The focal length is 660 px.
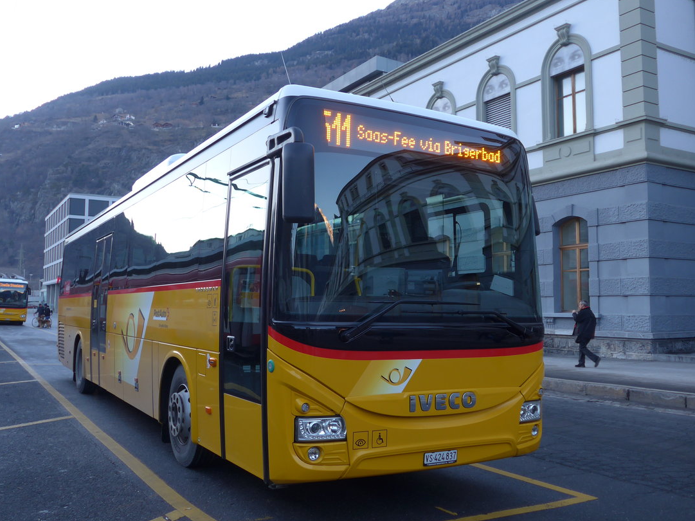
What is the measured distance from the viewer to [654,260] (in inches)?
644

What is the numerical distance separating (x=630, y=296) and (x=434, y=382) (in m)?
13.8

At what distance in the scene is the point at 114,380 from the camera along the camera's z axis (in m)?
8.46

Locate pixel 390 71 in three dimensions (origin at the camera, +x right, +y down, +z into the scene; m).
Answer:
(1.71, -7.50, 26.41)

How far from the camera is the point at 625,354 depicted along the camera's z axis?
16.7 meters

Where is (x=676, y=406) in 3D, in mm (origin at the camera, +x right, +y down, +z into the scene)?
(4999, 2221, 10133)

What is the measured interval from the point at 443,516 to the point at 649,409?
6602 millimetres

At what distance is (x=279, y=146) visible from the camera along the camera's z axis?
4.40 metres

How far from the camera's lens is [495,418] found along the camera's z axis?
4.70 metres

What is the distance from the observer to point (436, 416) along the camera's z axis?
4.45m

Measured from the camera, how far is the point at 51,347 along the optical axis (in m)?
23.5

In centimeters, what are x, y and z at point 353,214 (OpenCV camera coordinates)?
(4, -30, 434)

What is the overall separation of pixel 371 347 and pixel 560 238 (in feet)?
52.6

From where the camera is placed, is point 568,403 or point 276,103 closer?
point 276,103

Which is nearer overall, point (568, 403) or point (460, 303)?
point (460, 303)

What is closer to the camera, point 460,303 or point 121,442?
point 460,303

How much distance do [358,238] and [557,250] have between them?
51.7 ft

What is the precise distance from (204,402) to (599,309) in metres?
14.3

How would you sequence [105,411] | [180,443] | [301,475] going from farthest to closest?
[105,411] → [180,443] → [301,475]

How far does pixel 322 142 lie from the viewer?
443 cm

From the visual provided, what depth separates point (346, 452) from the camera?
4.11 metres

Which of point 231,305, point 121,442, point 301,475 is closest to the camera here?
point 301,475

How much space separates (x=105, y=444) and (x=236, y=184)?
3.55m
